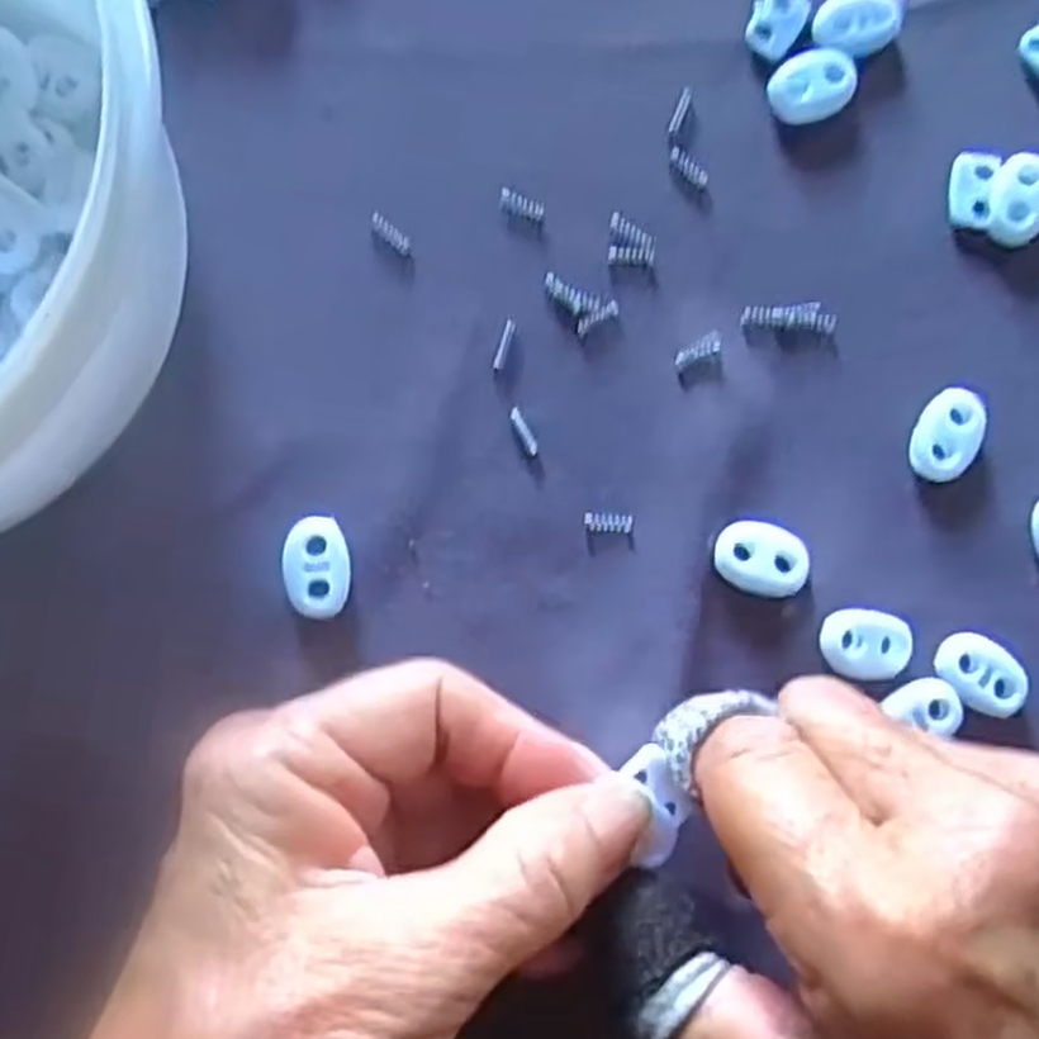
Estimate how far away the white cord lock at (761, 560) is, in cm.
24.2
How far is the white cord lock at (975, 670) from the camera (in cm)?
24.1
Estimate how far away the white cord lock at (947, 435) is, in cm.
24.7
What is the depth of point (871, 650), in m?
0.238
